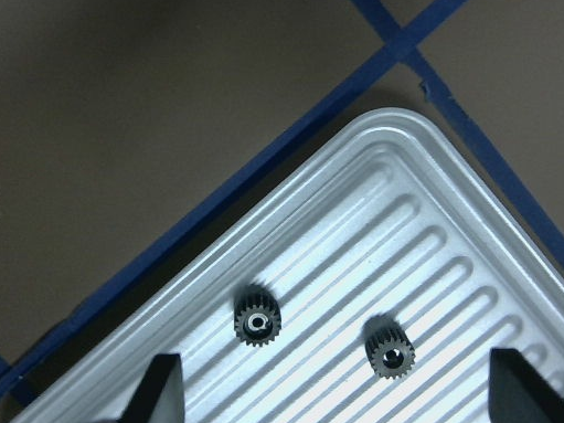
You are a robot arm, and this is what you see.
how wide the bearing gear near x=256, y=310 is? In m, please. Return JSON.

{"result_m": 0.02}

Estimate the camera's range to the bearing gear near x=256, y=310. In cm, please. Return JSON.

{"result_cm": 23}

